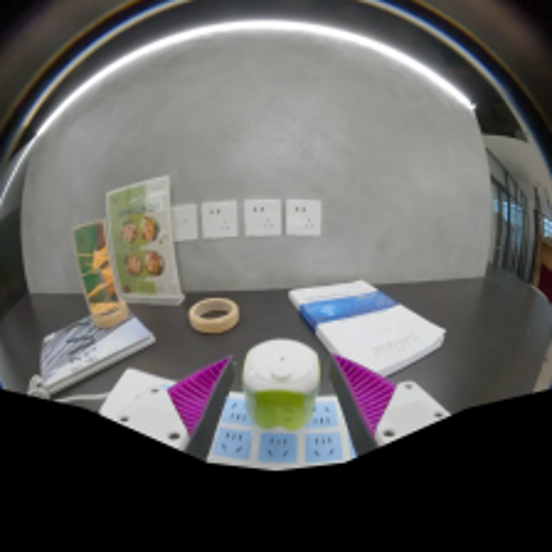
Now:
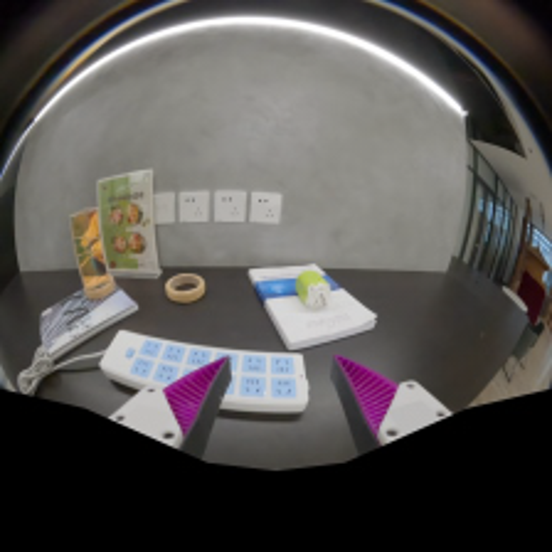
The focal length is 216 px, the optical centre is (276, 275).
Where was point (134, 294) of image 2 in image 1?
[149, 323]
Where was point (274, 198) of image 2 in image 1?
[313, 206]
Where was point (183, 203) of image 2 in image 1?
[207, 215]
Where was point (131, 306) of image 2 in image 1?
[146, 338]
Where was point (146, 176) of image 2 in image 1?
[162, 184]
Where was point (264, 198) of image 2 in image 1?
[302, 206]
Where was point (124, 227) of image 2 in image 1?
[138, 246]
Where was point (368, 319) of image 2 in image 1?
[437, 336]
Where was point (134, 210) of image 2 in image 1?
[148, 225]
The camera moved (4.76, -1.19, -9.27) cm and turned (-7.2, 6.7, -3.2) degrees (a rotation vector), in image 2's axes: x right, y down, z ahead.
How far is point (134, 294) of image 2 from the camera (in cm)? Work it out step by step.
Same point in image 1: (149, 323)
Lens distortion: too large to triangulate
Depth by eye ≈ 47.2 cm
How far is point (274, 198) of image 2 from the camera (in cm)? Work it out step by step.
Same point in image 1: (313, 206)
Lens distortion: small
Corrected for the turn = (313, 206) rotated by (7.2, -6.7, 3.2) degrees = (293, 178)
Disparity in y = 178 - 198 = -20 px
Pixels from centre = 178 - 275 = -97 px
Depth = (focal length * move down - pixels from centre * move ahead) / disparity = (216 * (-1.19) - (-97) * (-9.27)) / (-20) = (-257.04 - 899.19) / (-20) = -1156.23 / (-20) = 57.8 cm
